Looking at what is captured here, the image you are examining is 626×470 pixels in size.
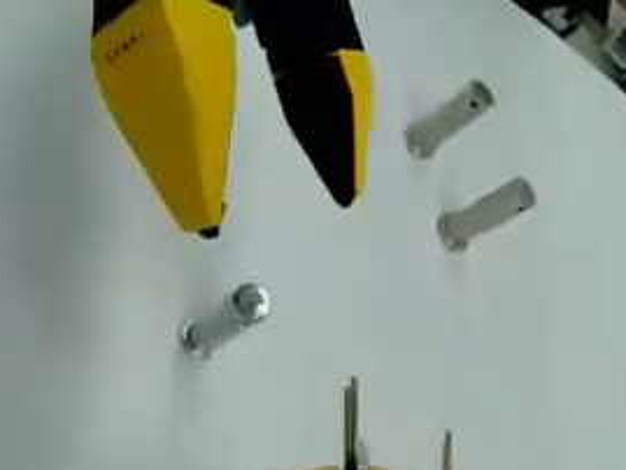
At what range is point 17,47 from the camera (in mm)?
215

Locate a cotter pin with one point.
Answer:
[347,415]

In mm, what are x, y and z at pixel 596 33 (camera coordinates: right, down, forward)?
(1359, -990, 1973)

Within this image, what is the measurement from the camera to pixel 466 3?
472mm

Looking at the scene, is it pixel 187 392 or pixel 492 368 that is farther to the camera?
pixel 492 368

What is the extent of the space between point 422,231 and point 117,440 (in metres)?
0.211

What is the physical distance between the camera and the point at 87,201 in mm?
208

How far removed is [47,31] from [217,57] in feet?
0.662

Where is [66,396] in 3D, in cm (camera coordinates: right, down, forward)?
(-9.9, 6.3, 17.2)

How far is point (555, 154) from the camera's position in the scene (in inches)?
17.16

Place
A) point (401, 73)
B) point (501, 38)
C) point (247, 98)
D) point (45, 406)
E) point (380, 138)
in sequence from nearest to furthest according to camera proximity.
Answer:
point (45, 406)
point (247, 98)
point (380, 138)
point (401, 73)
point (501, 38)

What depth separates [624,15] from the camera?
1.830 m

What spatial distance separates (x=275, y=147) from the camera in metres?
0.271

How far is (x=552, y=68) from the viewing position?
52.2 cm

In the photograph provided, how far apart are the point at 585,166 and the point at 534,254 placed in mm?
183

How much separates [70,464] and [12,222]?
0.342ft

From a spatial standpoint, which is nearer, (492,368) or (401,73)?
(492,368)

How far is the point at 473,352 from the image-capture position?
11.24 inches
